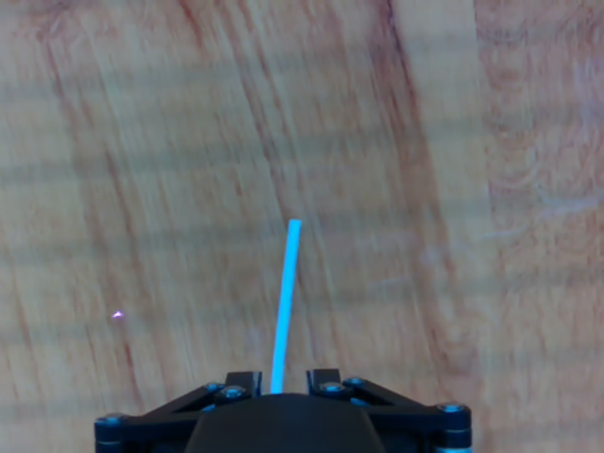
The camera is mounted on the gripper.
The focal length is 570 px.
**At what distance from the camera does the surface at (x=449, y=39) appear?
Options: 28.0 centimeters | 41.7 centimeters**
28.0 centimeters

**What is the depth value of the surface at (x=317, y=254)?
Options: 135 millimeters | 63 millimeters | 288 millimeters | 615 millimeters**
288 millimeters

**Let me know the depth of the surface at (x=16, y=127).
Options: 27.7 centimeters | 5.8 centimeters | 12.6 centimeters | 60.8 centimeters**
27.7 centimeters

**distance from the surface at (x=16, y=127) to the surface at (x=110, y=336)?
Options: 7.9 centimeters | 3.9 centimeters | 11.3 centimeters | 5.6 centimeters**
11.3 centimeters

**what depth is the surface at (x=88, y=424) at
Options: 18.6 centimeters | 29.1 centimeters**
29.1 centimeters

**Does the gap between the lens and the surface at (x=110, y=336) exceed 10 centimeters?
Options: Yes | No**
Yes

